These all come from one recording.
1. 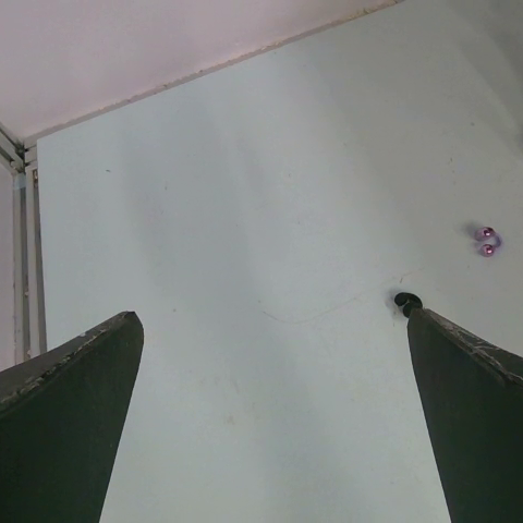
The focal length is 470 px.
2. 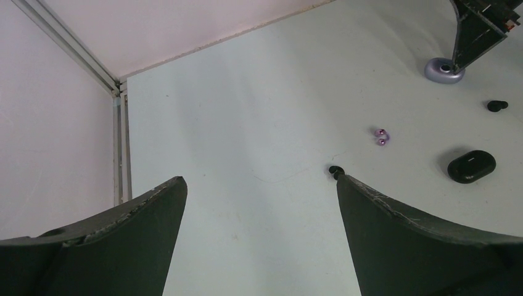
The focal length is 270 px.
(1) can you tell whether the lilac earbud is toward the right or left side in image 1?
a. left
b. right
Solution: b.
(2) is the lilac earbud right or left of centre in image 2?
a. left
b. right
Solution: b.
